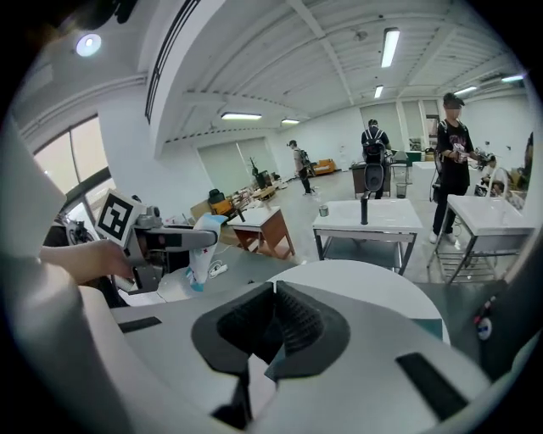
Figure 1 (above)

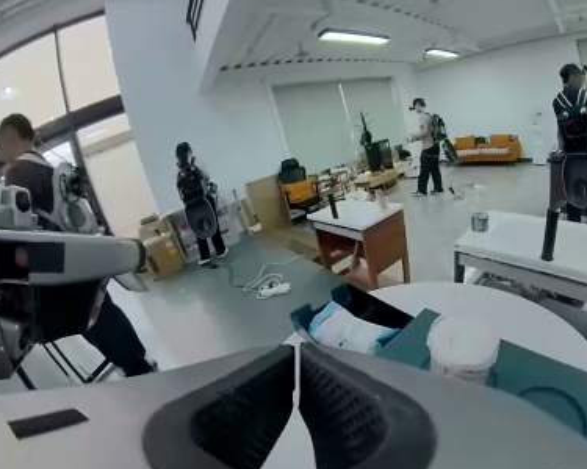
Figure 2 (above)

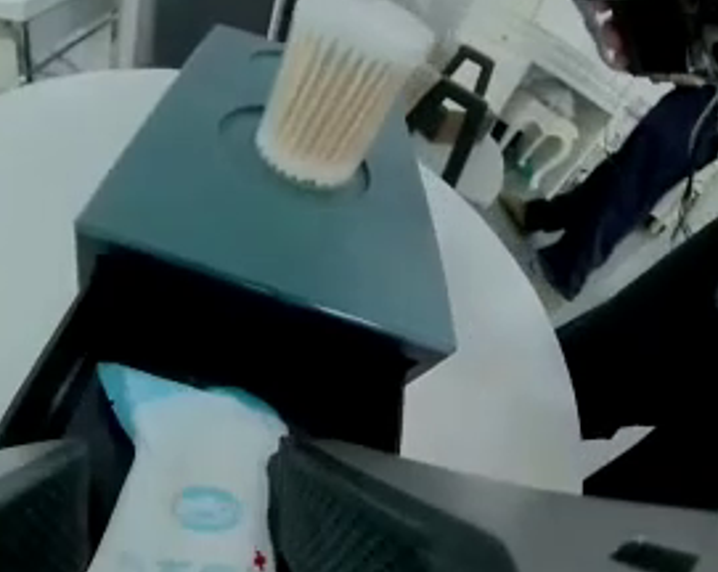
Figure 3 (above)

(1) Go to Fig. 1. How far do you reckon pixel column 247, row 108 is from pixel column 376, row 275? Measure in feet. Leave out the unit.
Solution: 13.7
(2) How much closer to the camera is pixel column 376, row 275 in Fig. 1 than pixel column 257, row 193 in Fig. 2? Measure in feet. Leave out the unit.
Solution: 12.7
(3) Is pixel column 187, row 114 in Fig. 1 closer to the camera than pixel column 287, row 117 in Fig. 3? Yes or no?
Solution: no
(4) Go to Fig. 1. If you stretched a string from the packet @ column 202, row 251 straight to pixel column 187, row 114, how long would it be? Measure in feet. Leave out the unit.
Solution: 10.9
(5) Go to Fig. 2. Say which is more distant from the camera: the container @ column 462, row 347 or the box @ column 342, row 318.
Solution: box
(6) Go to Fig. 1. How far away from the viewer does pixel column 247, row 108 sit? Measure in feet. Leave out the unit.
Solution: 9.1
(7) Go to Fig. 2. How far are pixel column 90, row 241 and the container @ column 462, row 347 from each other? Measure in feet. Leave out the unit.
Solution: 0.9
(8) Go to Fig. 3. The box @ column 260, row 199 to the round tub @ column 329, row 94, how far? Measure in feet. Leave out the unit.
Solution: 0.2
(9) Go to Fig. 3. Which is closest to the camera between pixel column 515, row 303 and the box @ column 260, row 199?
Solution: box @ column 260, row 199
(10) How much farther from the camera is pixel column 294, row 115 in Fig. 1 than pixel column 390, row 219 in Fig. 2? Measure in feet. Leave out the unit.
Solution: 9.2
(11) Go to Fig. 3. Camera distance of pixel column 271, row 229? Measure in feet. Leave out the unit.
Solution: 0.6
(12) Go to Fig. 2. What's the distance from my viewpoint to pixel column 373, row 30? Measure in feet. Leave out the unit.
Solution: 9.9
